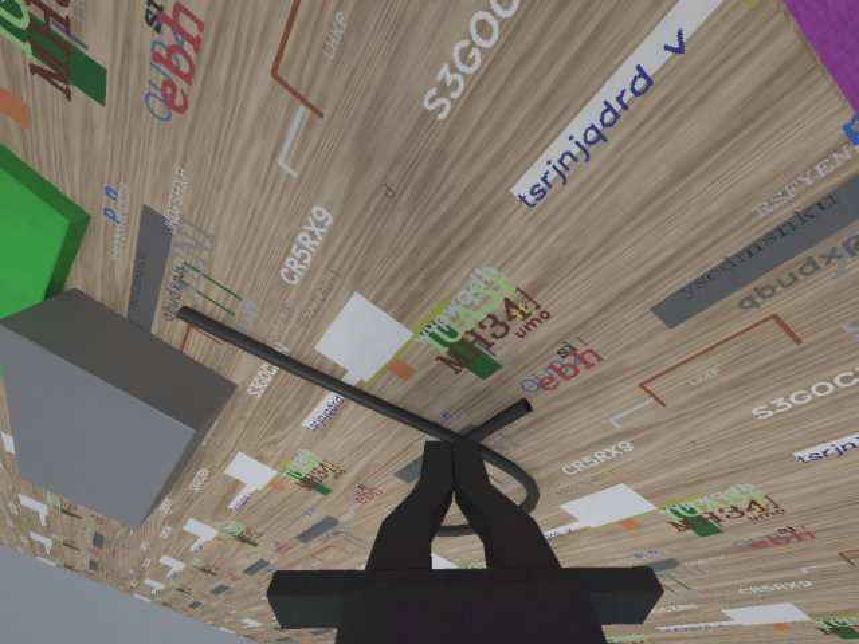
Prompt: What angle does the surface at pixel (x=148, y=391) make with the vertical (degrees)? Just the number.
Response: 0

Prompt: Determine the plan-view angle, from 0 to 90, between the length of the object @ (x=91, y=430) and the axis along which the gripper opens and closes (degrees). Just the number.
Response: 51

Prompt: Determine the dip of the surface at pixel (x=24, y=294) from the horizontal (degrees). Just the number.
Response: 0

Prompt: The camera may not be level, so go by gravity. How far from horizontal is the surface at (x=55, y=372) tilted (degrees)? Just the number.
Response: 0

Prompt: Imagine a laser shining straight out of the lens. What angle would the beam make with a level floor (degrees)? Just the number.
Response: 55

